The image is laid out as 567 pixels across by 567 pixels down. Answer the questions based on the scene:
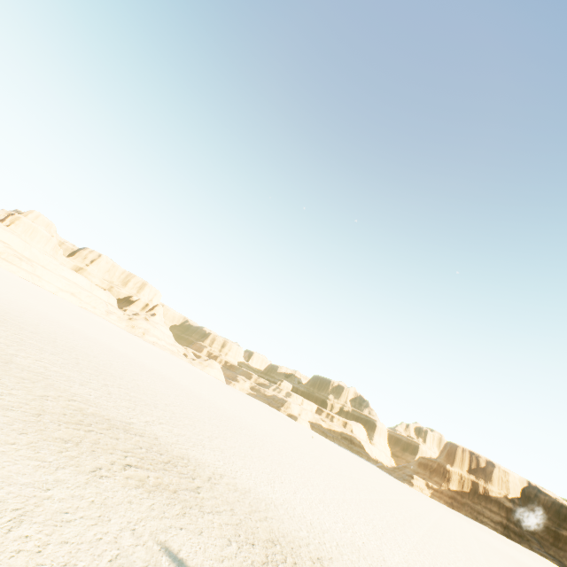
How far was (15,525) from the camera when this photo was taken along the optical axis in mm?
3568

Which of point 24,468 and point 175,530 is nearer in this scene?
point 24,468

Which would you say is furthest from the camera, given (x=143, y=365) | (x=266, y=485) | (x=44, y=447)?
(x=143, y=365)

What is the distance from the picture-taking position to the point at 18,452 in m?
4.98

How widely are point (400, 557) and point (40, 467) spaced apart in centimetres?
1258

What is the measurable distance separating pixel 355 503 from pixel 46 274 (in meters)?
89.8

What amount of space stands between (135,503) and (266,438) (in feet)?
64.9

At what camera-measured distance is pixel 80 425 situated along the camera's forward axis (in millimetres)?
7312

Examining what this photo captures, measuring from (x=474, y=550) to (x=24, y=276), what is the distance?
298 feet

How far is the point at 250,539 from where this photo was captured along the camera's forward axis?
6.22 meters

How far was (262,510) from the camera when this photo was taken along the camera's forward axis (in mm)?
8164

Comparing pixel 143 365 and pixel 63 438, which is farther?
pixel 143 365

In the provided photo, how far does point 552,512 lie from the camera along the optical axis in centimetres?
6612

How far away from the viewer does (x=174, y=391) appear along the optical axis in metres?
21.9

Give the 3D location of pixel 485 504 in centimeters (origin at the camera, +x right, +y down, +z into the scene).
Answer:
(4706, 5161, 6619)

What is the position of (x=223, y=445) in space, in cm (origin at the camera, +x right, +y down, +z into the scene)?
(-281, 759, 1330)

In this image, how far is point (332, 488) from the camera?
17000 millimetres

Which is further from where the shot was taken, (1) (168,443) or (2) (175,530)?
(1) (168,443)

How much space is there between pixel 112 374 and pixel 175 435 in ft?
24.1

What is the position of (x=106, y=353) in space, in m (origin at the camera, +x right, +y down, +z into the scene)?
(-14.09, 5.54, 22.59)

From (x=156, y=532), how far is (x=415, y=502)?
153ft

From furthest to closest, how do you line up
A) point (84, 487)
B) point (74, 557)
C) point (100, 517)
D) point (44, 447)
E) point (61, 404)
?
1. point (61, 404)
2. point (44, 447)
3. point (84, 487)
4. point (100, 517)
5. point (74, 557)

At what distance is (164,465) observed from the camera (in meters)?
7.64
